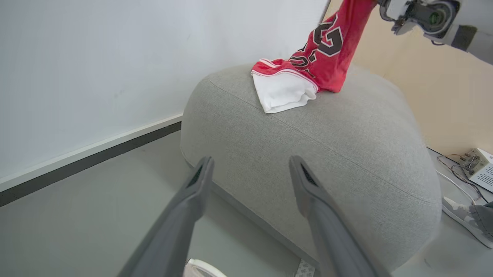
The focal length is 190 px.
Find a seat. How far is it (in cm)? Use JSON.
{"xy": [327, 146], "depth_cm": 32.1}
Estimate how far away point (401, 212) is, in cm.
28.5
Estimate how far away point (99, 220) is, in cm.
42.3
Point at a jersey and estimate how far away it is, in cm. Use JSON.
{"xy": [327, 57], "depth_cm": 38.0}
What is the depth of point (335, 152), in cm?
31.5
